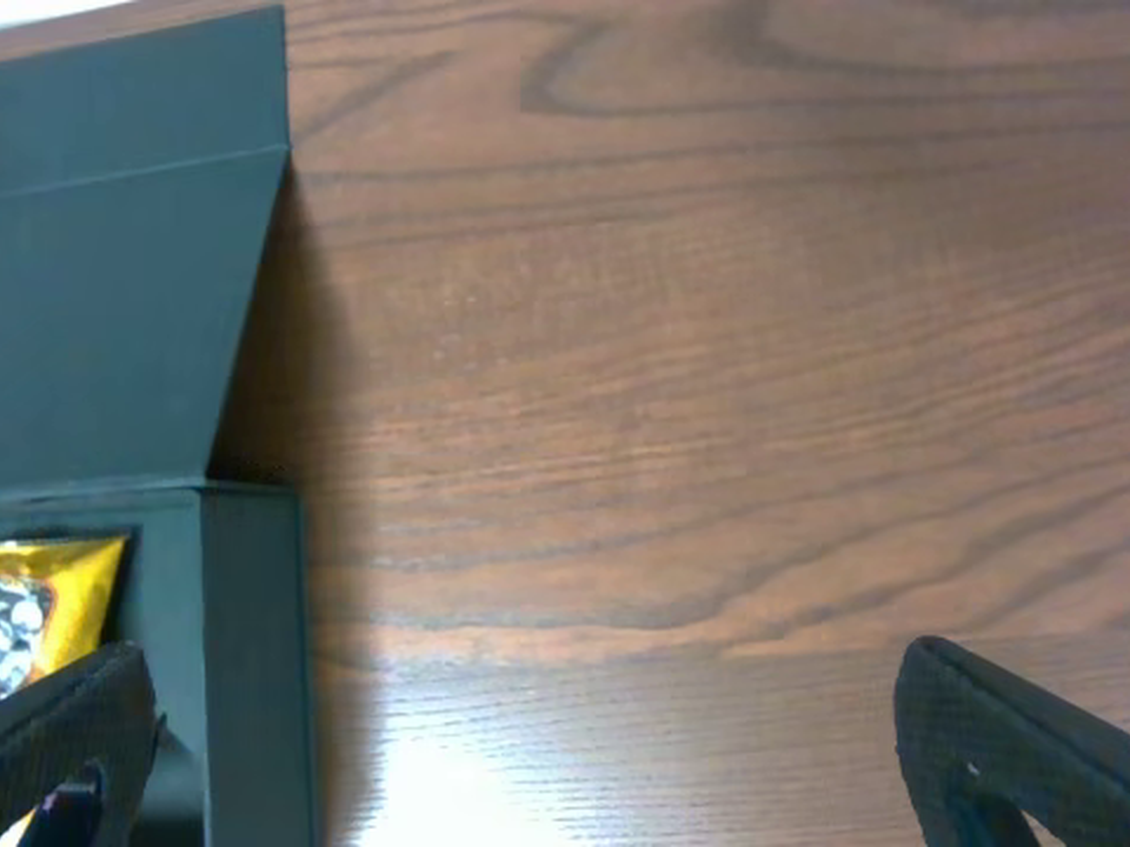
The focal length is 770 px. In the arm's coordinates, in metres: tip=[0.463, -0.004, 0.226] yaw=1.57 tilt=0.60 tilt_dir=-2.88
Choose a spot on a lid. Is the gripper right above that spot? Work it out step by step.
Lid: at (31, 384)
Where the gripper would land: (609, 581)
Gap right in the picture ~ -0.233 m
Gap up in the picture ~ 0.079 m
Picture right, in the arm's axes = (cos(yaw), sin(yaw)) = (cos(1.57), sin(1.57)) = (0.001, 1.000)
Picture up, in the arm's axes = (-sin(yaw), cos(yaw)) = (-1.000, 0.001)
Move = gap right * picture right + gap up * picture up = -0.233 * (0.001, 1.000) + 0.079 * (-1.000, 0.001) = (-0.079, -0.233) m
Target = tip + move = (0.463, -0.004) + (-0.079, -0.233) = (0.384, -0.237) m
Distance to move = sqrt((-0.079)**2 + (-0.233)**2) = 0.246 m
Lined up (within 0.02 m)? 0.246 >= 0.02, so no
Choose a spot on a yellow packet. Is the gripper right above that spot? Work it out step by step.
Yellow packet: at (5, 598)
Where the gripper would land: (609, 581)
Gap right in the picture ~ -0.260 m
Gap up in the picture ~ -0.011 m
Picture right, in the arm's axes = (cos(yaw), sin(yaw)) = (cos(1.57), sin(1.57)) = (0.001, 1.000)
Picture up, in the arm's axes = (-sin(yaw), cos(yaw)) = (-1.000, 0.001)
Move = gap right * picture right + gap up * picture up = -0.260 * (0.001, 1.000) + (-0.011) * (-1.000, 0.001) = (0.011, -0.260) m
Target = tip + move = (0.463, -0.004) + (0.011, -0.260) = (0.474, -0.264) m
Distance to move = sqrt(0.011**2 + (-0.260)**2) = 0.260 m
Lined up (within 0.02 m)? 0.260 >= 0.02, so no
